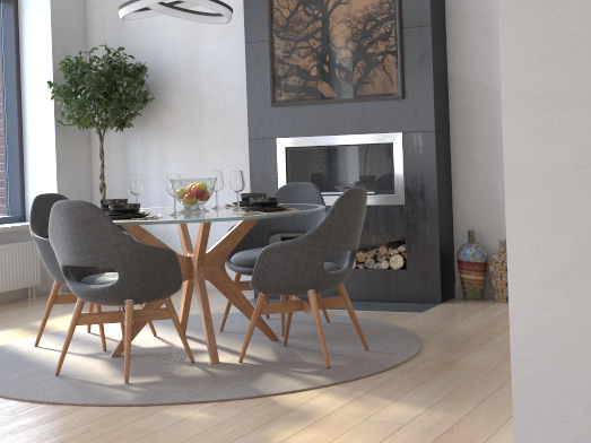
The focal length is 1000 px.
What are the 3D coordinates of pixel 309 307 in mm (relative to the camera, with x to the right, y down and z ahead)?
(71, 440, 5176)

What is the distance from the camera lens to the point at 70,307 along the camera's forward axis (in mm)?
7587

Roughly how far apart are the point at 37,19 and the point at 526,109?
686 cm

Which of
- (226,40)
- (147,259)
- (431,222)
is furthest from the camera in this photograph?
(226,40)

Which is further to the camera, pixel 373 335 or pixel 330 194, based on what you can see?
pixel 330 194

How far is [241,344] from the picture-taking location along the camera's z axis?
5.77 m

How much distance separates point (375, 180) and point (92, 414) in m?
3.33

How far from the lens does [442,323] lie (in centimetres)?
619

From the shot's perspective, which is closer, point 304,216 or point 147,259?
point 147,259

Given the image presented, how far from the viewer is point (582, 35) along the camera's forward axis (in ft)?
6.73

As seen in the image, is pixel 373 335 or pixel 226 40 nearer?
pixel 373 335

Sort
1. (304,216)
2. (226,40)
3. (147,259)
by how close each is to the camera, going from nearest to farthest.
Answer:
(147,259) < (304,216) < (226,40)

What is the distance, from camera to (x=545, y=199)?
2116 millimetres

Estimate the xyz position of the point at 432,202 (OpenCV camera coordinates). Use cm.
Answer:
(95, -13, 696)

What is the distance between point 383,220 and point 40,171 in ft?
9.99

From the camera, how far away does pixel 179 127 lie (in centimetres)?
827

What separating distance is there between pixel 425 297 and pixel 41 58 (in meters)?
3.77

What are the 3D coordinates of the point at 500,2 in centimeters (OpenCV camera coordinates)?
(44, -47, 213)

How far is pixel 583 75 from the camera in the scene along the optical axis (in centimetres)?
206

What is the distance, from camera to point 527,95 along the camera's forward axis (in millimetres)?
2115

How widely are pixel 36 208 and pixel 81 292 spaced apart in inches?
46.6

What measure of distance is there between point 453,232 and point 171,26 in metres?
2.92

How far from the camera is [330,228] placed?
16.4 feet
